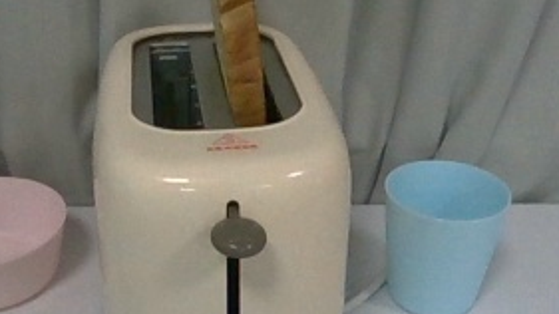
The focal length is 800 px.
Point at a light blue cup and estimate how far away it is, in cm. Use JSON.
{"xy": [428, 247], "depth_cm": 47.6}
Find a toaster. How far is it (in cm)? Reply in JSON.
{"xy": [221, 217], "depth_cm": 35.7}
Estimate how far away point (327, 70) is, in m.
0.544
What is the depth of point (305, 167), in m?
0.363
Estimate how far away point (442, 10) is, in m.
0.515
